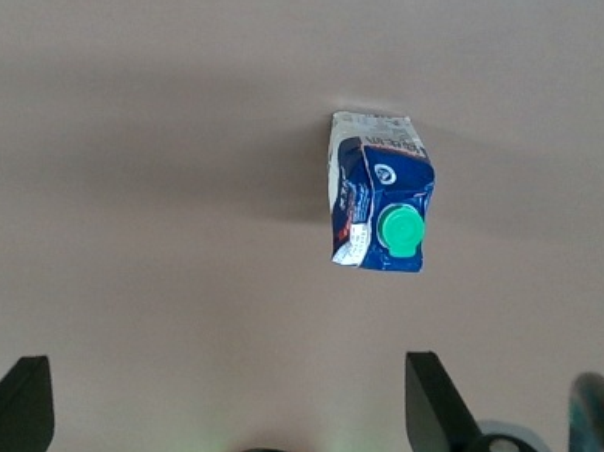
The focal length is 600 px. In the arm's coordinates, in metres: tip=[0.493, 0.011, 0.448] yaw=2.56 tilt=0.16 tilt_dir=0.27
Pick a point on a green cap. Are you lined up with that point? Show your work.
Green cap: pixel (400, 223)
Going straight down, the gripper lands at: (301, 97)
Offset right in the image ≈ 0.077 m
Offset up in the image ≈ -0.056 m
Image right, in the arm's axes = (cos(yaw), sin(yaw)) = (cos(2.56), sin(2.56)) = (-0.836, 0.549)
Image up, in the arm's axes = (-sin(yaw), cos(yaw)) = (-0.549, -0.836)
Move = offset right × image right + offset up × image up = 0.077 × (-0.836, 0.549) + (-0.056) × (-0.549, -0.836) = (-0.034, 0.089) m
Target = tip + move = (0.493, 0.011) + (-0.034, 0.089) = (0.459, 0.100) m
Distance to move = √((-0.034)² + 0.089²) = 0.095 m
Lined up (within 0.02 m)? 0.095 ≥ 0.02, so no
